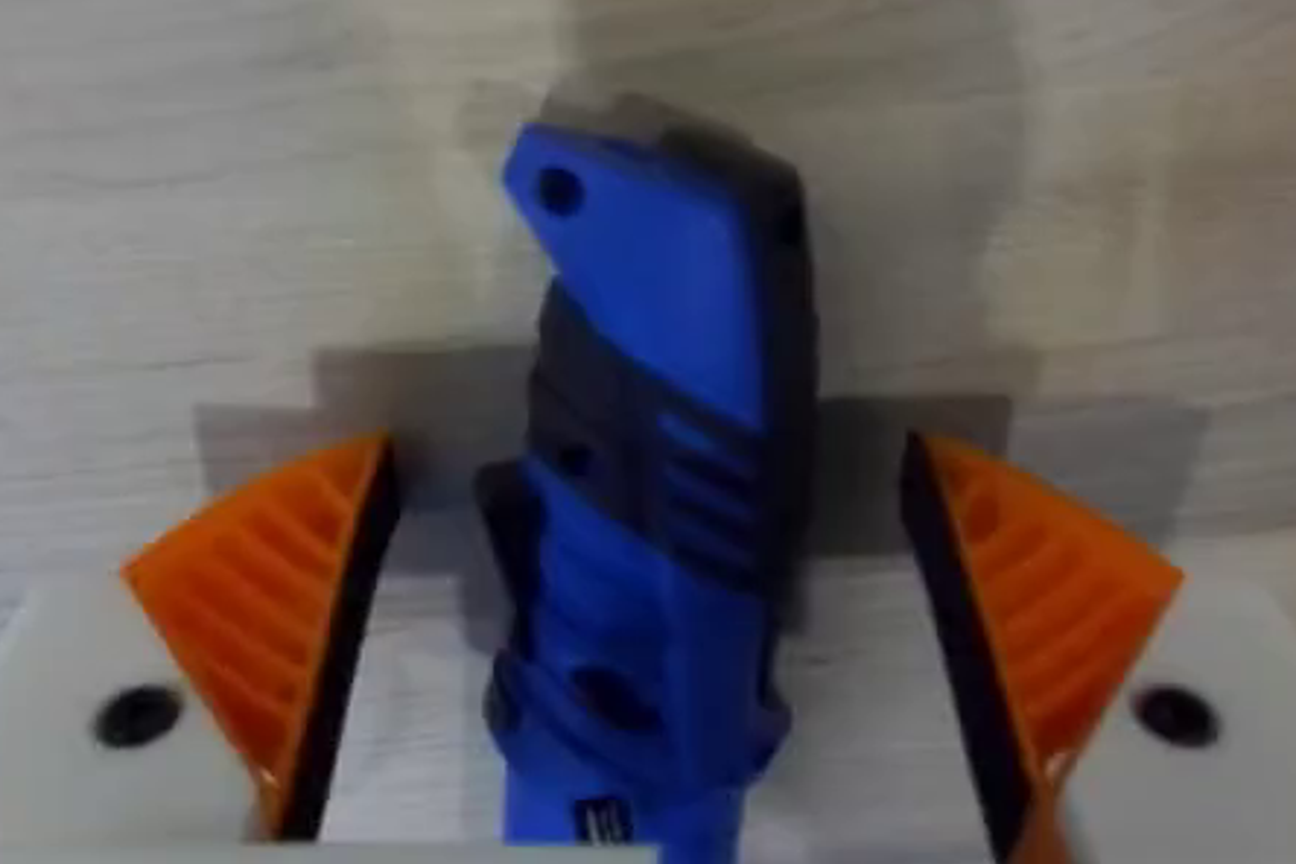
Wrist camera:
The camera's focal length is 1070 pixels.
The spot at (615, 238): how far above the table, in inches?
The spot at (615, 238) is 1.3 inches above the table.
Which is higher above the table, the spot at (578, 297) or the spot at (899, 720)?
Of the spot at (578, 297) and the spot at (899, 720), the spot at (578, 297) is higher.
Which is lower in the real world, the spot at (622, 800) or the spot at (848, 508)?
The one that's lower is the spot at (848, 508).
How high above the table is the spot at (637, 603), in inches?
The spot at (637, 603) is 1.5 inches above the table.
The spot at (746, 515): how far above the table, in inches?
The spot at (746, 515) is 1.4 inches above the table.
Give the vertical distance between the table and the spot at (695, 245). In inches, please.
Relative to the table, the height of the spot at (695, 245) is 1.4 inches.
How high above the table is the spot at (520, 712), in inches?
Relative to the table, the height of the spot at (520, 712) is 1.3 inches.
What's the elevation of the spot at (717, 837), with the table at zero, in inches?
The spot at (717, 837) is 1.5 inches above the table.
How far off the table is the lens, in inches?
The lens's height over the table is 7.1 inches.
